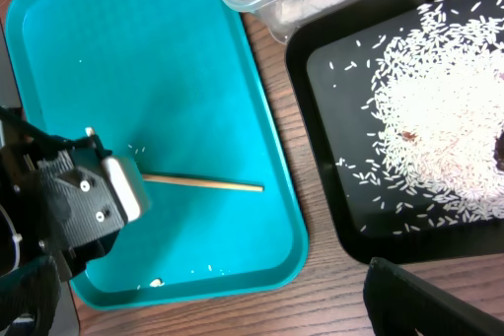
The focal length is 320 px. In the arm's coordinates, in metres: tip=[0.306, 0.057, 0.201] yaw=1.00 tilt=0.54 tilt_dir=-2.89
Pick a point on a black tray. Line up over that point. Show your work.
Black tray: pixel (338, 125)
Where the gripper would land: (305, 181)
Error right in the image ≈ 0.025 m
Error up in the image ≈ 0.049 m
Image right, in the arm's axes = (cos(yaw), sin(yaw)) = (cos(1.00), sin(1.00)) = (0.540, 0.841)
Image up, in the arm's axes = (-sin(yaw), cos(yaw)) = (-0.841, 0.540)
Move = error right × image right + error up × image up = 0.025 × (0.540, 0.841) + 0.049 × (-0.841, 0.540) = (-0.028, 0.047) m
Target = tip + move = (0.306, 0.057) + (-0.028, 0.047) = (0.278, 0.104) m
Distance to move = √((-0.028)² + 0.047²) = 0.055 m
Lined up to begin with (within 0.02 m)? 0.055 ≥ 0.02, so no
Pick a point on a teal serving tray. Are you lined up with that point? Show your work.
Teal serving tray: pixel (132, 61)
Where the gripper would land: (305, 181)
Error right in the image ≈ -0.188 m
Error up in the image ≈ 0.121 m
Image right, in the arm's axes = (cos(yaw), sin(yaw)) = (cos(1.00), sin(1.00)) = (0.540, 0.841)
Image up, in the arm's axes = (-sin(yaw), cos(yaw)) = (-0.841, 0.540)
Move = error right × image right + error up × image up = -0.188 × (0.540, 0.841) + 0.121 × (-0.841, 0.540) = (-0.203, -0.093) m
Target = tip + move = (0.306, 0.057) + (-0.203, -0.093) = (0.103, -0.036) m
Distance to move = √((-0.203)² + (-0.093)²) = 0.223 m
Lined up (within 0.02 m)? 0.223 ≥ 0.02, so no
